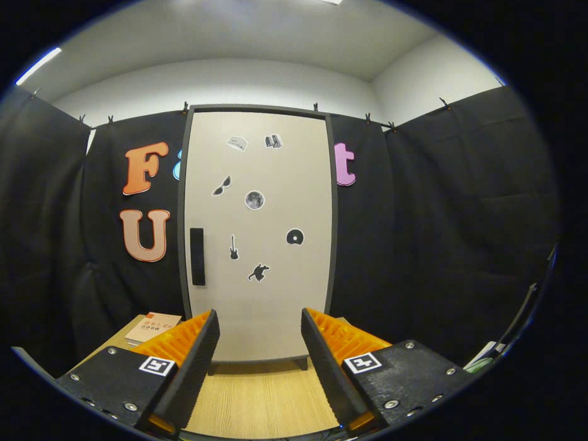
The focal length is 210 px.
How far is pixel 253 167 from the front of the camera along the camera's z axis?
0.393 m

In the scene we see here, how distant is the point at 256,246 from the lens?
1.291ft

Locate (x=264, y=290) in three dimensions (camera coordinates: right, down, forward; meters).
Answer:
(-0.056, 0.162, 0.395)

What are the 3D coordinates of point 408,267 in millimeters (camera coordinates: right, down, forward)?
(625, 273, 959)

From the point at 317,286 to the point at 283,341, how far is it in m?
0.171

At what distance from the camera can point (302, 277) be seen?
1.350ft

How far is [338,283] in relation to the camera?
1.093 meters

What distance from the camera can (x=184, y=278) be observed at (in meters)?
0.356

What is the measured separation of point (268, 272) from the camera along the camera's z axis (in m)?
0.398

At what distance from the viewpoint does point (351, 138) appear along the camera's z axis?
3.711ft

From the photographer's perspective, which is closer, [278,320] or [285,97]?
[278,320]

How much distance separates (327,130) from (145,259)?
98.2cm

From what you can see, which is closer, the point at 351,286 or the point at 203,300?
the point at 203,300

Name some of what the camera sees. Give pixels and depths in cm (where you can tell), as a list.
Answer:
- wooden table [258,394]
- shoe cabinet [258,234]: 39.4 cm

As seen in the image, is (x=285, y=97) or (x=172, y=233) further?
(x=285, y=97)

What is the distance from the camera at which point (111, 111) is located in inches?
29.77

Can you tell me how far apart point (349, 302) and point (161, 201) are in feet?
3.916

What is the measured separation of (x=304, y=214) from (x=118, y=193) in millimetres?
983
